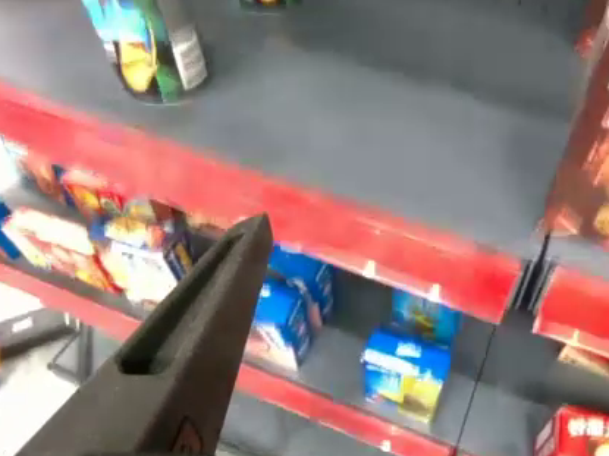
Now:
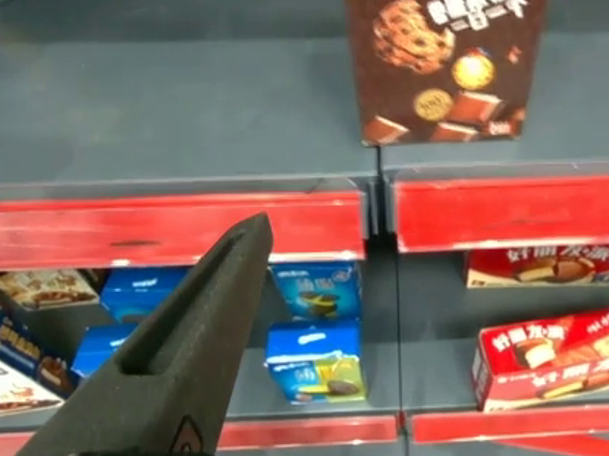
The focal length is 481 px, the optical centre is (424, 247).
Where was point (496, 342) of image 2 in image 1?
[572, 426]
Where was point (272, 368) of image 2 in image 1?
[365, 365]
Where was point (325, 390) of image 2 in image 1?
[398, 400]
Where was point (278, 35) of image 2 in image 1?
[489, 102]
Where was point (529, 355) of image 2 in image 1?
[598, 452]
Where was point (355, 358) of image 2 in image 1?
[439, 385]
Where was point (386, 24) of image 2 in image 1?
[600, 154]
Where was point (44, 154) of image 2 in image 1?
[287, 151]
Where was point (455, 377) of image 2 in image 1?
[518, 436]
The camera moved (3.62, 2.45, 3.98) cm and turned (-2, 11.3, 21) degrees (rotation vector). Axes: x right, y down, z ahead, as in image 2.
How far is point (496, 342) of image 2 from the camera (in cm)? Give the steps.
Match in image 1: (572, 426)
Lens distortion: small
Corrected for the turn = (572, 426) rotated by (2, -11.3, -21) degrees = (521, 355)
Shift in x = 521 - 496 = 25 px
Pixels from centre = 521 - 424 = 97 px
Depth = (focal length * move right - pixels from centre * move ahead) / shift = (481 * 3.62 - 97 * 3.98) / 25 = (1741.22 - 386.06) / 25 = 1355.16 / 25 = 54.2 cm
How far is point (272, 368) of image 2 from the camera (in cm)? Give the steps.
Match in image 1: (365, 365)
Lens distortion: small
Corrected for the turn = (365, 365) rotated by (2, -11.3, -21) degrees = (314, 383)
Shift in x = 314 - 272 = 42 px
Pixels from centre = 314 - 424 = -110 px
Depth = (focal length * move right - pixels from centre * move ahead) / shift = (481 * 3.62 - (-110) * 3.98) / 42 = (1741.22 - (-437.8)) / 42 = 2179.02 / 42 = 51.9 cm
